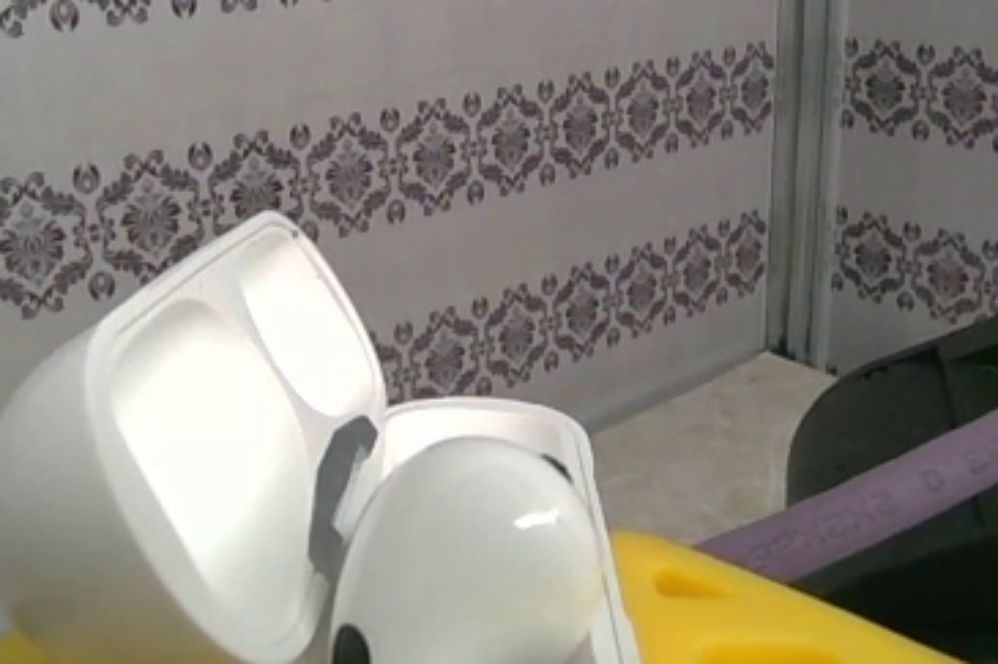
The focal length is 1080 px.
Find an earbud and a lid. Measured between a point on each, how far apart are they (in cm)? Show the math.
Earbud: at (471, 594), depth ~ 5.8 cm
Lid: at (233, 378), depth ~ 7.2 cm
Difference in the image plane ~ 1.8 cm
Depth difference = 7.2 - 5.8 = 1.4 cm
Distance = sqrt(difference in the image plane**2 + depth difference**2) = sqrt(1.8**2 + 1.4**2) = 2.3 cm
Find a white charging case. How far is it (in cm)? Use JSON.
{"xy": [184, 465], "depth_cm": 5.9}
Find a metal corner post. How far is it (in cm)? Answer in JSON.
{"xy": [786, 321], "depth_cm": 87.5}
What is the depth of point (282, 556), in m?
0.06
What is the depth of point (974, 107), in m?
0.74
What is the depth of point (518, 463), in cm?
6.3
